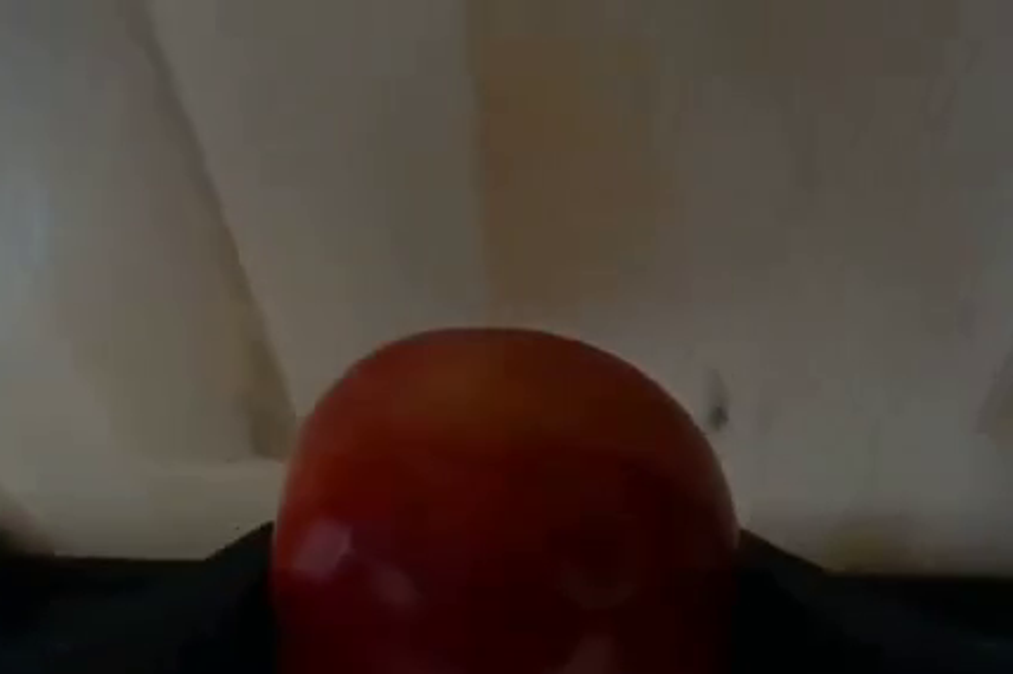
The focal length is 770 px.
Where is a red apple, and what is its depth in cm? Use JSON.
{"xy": [498, 556], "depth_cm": 7.6}
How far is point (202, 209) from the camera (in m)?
0.14
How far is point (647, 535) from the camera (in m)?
0.08
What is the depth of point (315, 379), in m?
0.17
